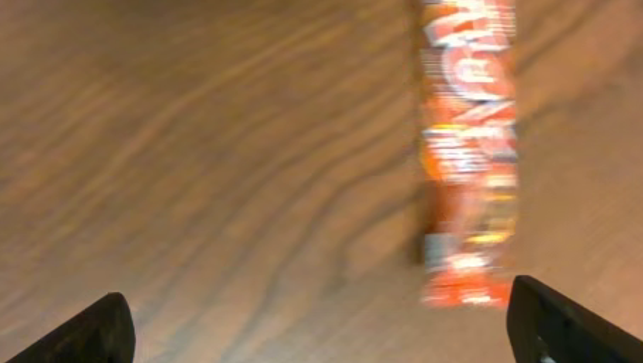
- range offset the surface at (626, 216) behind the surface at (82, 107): 10 cm
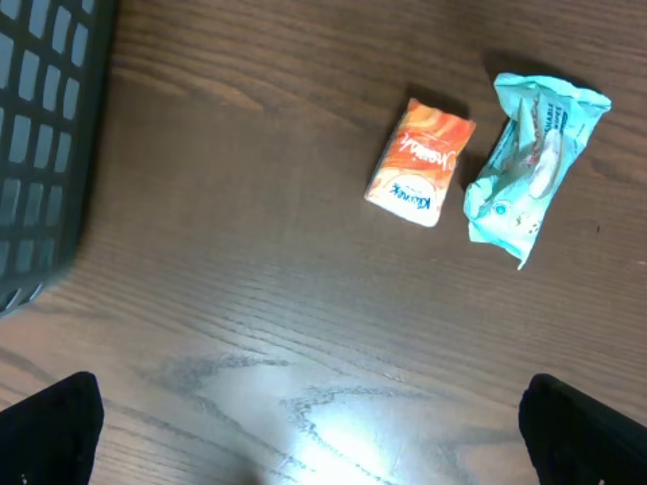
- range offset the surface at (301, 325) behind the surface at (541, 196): 5 cm
